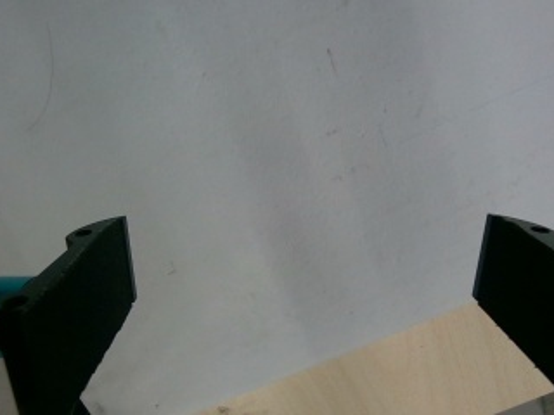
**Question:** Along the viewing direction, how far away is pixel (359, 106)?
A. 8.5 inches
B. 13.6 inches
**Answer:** A. 8.5 inches

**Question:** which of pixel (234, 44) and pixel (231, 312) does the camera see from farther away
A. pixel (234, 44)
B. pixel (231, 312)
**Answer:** B. pixel (231, 312)

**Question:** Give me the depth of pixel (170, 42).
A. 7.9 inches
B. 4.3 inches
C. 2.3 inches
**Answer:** A. 7.9 inches

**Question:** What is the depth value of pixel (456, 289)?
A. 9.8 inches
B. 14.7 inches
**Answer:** A. 9.8 inches

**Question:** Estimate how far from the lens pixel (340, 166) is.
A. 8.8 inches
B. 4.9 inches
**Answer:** A. 8.8 inches

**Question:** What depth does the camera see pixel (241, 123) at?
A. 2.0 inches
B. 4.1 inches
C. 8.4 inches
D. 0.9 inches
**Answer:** C. 8.4 inches

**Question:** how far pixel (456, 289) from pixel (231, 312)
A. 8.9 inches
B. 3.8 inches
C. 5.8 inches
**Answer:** C. 5.8 inches

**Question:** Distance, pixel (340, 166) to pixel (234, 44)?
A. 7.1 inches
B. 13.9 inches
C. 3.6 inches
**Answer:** C. 3.6 inches

